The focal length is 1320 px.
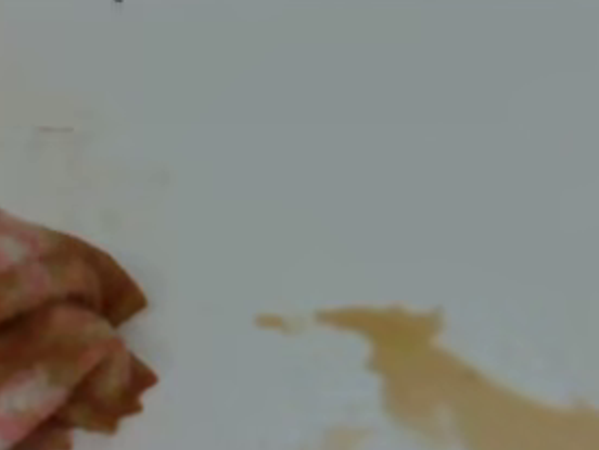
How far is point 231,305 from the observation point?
1.466 feet

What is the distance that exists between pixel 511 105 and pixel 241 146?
0.404 feet

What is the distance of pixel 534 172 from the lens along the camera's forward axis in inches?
20.88

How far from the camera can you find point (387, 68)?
588 millimetres

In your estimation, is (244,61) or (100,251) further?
(244,61)

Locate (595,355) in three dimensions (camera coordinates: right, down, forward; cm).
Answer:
(9.9, 4.4, 44.2)

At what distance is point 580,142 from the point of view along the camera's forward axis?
552mm

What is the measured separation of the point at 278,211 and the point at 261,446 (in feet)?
0.405

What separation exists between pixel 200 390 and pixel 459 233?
0.131 metres

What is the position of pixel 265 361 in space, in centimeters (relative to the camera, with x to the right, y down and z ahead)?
(-1.1, 4.4, 42.5)

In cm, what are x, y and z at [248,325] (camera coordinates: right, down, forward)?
(-1.7, 3.3, 43.9)

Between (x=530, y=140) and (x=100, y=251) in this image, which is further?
(x=530, y=140)

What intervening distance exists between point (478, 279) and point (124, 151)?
0.149m

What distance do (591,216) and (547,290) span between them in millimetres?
53

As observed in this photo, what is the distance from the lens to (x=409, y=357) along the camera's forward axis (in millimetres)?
433

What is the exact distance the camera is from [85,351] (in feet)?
1.275

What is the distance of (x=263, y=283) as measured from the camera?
45.7 cm

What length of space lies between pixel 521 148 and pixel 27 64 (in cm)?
21.2

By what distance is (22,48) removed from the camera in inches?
22.82

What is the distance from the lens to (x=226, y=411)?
0.405 meters
